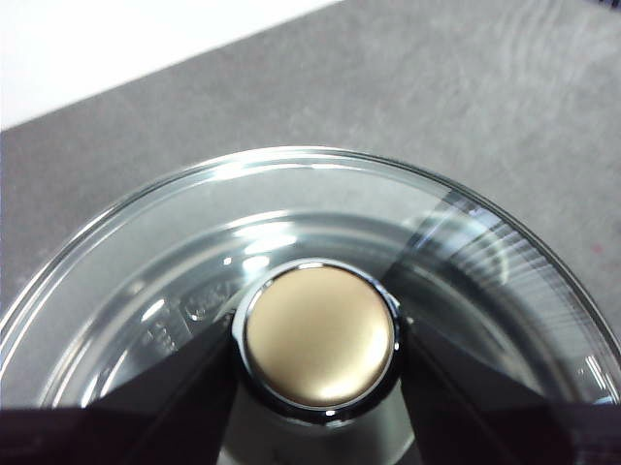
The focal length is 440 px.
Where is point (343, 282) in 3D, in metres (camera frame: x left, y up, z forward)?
(-0.007, -0.013, 0.111)

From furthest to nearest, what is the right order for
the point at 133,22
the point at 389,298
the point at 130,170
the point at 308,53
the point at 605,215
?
the point at 308,53, the point at 133,22, the point at 130,170, the point at 605,215, the point at 389,298

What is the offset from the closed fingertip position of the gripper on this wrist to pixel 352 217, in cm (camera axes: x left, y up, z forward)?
(-1.6, 3.4, 6.7)

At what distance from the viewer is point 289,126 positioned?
0.515 metres

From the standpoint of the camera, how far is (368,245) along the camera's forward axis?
197mm

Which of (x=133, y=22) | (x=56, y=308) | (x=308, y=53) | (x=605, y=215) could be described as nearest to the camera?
(x=56, y=308)

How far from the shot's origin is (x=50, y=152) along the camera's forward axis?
494 millimetres

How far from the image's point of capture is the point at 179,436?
0.271 ft

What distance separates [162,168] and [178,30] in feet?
0.730

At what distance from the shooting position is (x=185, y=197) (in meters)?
0.188

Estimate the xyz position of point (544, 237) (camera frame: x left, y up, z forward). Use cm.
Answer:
(-21.2, -0.4, 41.4)

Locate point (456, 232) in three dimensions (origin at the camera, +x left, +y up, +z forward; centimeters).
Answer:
(-5.9, 0.0, 18.8)

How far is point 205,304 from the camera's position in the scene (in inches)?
7.20

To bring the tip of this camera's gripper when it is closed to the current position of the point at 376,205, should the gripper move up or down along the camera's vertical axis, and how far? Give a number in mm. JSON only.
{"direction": "up", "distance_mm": 39}

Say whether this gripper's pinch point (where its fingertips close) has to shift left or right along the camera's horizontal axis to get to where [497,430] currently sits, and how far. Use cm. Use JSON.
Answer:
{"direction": "right", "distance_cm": 2.8}

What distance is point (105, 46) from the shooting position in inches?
20.96

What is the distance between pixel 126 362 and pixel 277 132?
37.9cm

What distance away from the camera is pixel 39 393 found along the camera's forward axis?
0.154 m

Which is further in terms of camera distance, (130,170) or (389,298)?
(130,170)

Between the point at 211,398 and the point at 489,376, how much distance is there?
0.195 ft

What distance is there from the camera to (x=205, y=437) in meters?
0.096

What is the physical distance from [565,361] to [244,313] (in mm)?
125

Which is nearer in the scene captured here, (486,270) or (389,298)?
(389,298)

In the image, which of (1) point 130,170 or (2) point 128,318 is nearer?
(2) point 128,318

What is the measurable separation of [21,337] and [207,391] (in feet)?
0.316

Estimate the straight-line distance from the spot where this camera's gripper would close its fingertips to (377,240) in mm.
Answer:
73

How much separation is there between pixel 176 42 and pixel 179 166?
0.217 m
